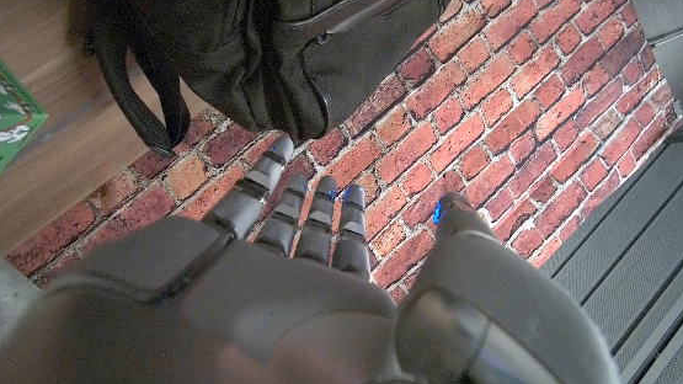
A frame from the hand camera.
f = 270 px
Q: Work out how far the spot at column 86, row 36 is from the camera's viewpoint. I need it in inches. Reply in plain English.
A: Looks like 9.8 inches.
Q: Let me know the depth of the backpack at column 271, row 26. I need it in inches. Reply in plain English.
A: Roughly 7.6 inches.
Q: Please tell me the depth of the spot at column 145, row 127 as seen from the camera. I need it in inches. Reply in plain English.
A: About 12.1 inches.
